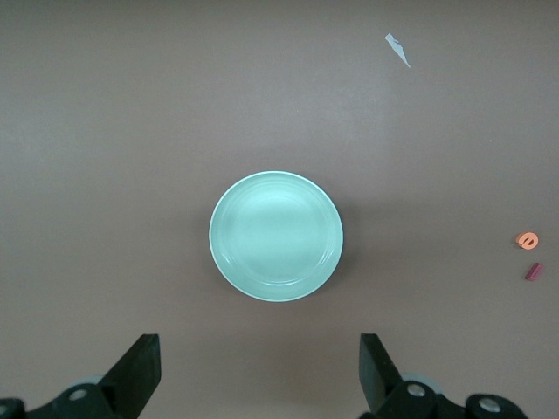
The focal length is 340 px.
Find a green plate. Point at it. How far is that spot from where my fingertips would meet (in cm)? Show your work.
Where the fingertips would meet: pixel (261, 341), depth ≈ 16.4 cm
Green plate: pixel (276, 235), depth ≈ 51.8 cm
Ahead = object depth - fingertip depth = 51.8 - 16.4 = 35.4 cm
Right of the fingertips ≈ 0.1 cm
Down from the fingertips ≈ -2.9 cm
Straight-line distance = √(ahead² + right² + down²) = √(35.4² + 0.1² + (-2.9)²) = 35.5 cm
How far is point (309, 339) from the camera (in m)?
0.548
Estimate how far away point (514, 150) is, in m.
0.476
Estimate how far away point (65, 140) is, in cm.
52.3
